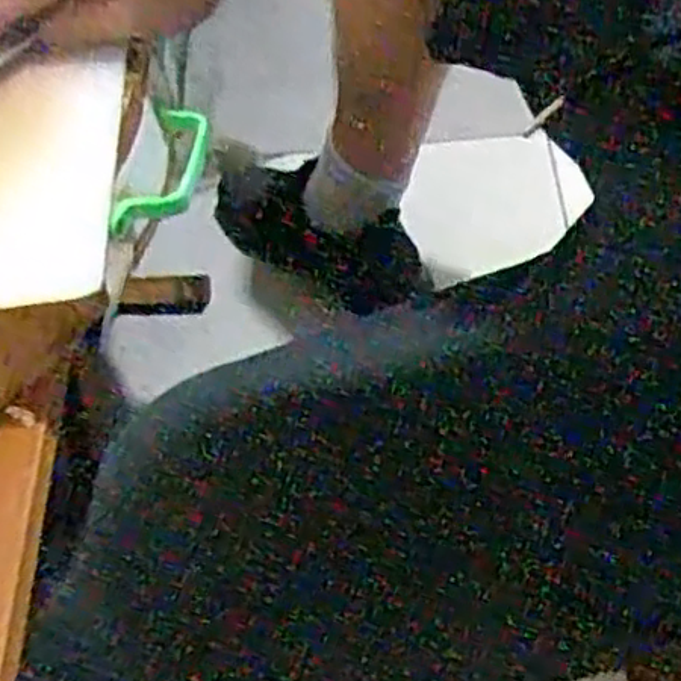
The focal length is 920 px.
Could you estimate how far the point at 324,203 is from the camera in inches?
33.23

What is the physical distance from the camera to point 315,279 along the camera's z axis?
0.861 m

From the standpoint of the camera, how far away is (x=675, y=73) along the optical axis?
0.523 metres

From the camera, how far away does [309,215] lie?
84.8 cm

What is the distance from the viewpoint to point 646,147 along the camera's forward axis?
0.528m

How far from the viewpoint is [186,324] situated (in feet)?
3.010

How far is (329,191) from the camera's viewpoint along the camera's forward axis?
841 millimetres

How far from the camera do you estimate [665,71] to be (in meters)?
0.523

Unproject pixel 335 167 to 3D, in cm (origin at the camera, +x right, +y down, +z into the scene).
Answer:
(-0.1, -14.8, 83.3)

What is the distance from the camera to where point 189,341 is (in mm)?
920
